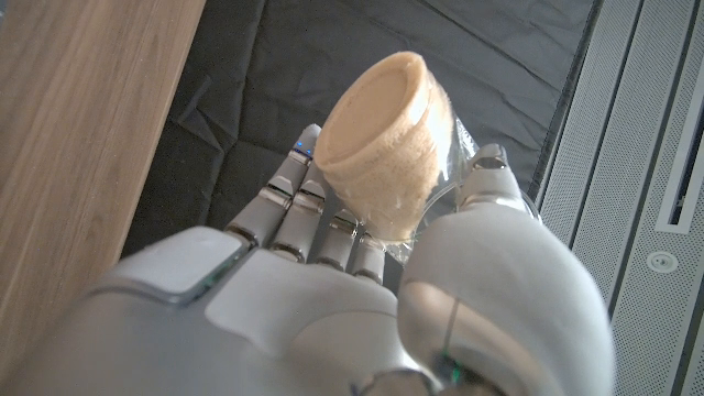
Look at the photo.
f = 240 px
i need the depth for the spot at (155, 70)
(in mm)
approximately 345 millimetres
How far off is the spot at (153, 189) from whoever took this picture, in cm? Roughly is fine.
approximately 44 centimetres
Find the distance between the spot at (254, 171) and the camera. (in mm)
approximately 478 millimetres
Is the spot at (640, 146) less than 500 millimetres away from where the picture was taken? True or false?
false
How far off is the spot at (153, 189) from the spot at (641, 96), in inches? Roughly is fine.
approximately 72 inches
